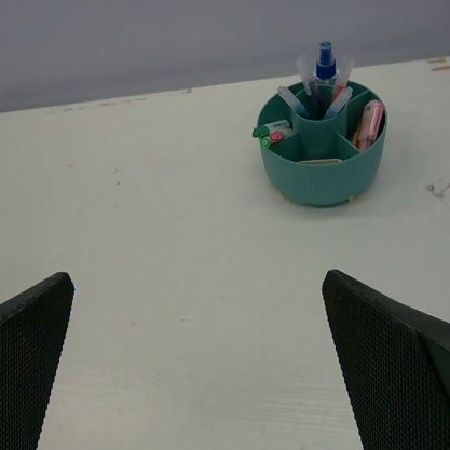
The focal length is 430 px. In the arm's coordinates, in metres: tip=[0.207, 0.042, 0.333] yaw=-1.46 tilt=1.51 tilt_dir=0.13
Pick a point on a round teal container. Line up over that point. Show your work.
Round teal container: pixel (318, 185)
Spot straight below the gripper: (283, 430)
Offset right in the picture ≈ 0.073 m
Offset up in the picture ≈ 0.244 m
Picture right, in the arm's axes = (cos(yaw), sin(yaw)) = (cos(-1.46), sin(-1.46)) = (0.111, -0.994)
Picture up, in the arm's axes = (-sin(yaw), cos(yaw)) = (0.994, 0.111)
Move = offset right × picture right + offset up × picture up = 0.073 × (0.111, -0.994) + 0.244 × (0.994, 0.111) = (0.251, -0.045) m
New position = tip + move = (0.207, 0.042) + (0.251, -0.045) = (0.458, -0.003) m
Length of the move = √(0.251² + (-0.045)²) = 0.255 m
Lined up before moving (within 0.02 m)? 0.255 ≥ 0.02, so no
